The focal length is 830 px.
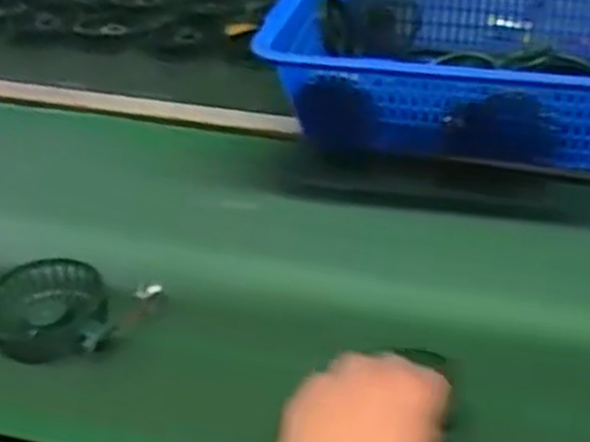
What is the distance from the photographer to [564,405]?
3.574 feet

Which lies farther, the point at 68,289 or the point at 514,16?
the point at 514,16

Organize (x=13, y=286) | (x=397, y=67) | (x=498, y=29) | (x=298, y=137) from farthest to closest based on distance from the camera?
1. (x=498, y=29)
2. (x=298, y=137)
3. (x=397, y=67)
4. (x=13, y=286)

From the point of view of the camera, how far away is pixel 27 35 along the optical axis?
41.42 inches

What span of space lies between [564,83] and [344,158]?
244 millimetres

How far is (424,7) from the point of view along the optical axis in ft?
3.153

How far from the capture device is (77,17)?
3.543 feet

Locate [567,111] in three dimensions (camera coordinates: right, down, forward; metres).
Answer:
(0.245, -0.099, 0.725)

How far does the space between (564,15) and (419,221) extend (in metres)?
0.294

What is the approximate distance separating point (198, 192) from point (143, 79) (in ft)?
0.529

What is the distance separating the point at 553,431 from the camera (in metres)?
1.099

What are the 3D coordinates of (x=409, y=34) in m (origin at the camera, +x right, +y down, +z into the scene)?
(0.136, -0.222, 0.977)

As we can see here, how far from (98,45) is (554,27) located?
1.772 feet

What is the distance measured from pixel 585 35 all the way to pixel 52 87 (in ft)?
1.976

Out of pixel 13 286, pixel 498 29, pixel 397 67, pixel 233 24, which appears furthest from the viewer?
pixel 233 24

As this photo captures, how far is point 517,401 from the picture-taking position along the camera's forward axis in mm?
1092

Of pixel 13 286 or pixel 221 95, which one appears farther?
pixel 221 95

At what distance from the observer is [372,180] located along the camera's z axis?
2.849 ft

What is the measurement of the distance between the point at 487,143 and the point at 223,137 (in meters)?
0.277

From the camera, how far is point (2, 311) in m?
0.648

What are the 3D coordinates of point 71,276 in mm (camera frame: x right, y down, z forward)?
(-175, 44, 673)

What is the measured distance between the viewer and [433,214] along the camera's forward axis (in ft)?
2.981

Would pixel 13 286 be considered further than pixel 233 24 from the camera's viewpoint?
No
